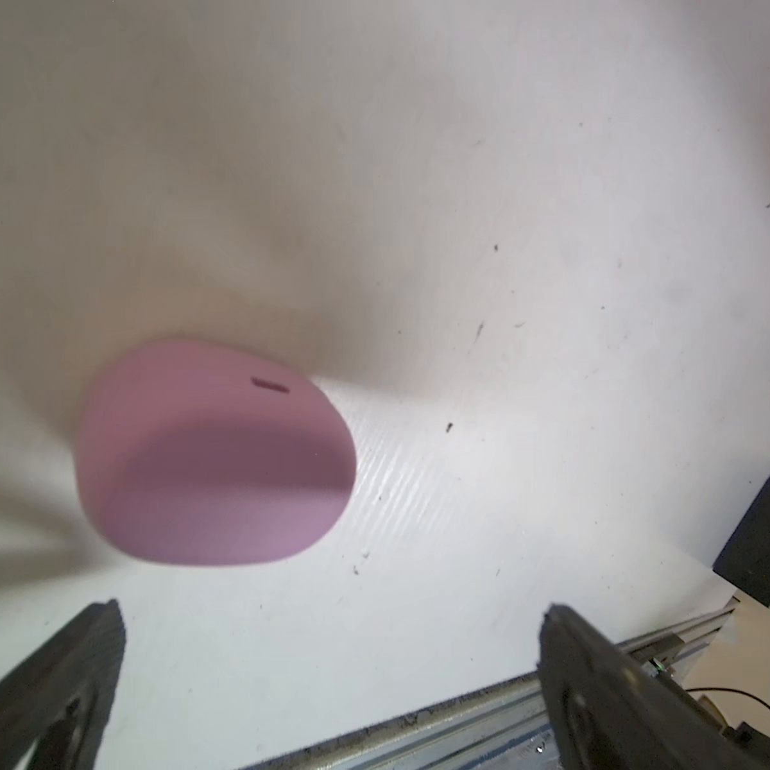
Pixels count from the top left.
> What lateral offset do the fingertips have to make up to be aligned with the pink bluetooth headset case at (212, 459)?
2.2 cm left
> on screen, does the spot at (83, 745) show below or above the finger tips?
below
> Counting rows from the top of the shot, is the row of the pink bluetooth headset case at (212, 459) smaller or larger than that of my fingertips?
smaller
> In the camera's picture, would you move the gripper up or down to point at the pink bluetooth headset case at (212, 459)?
up
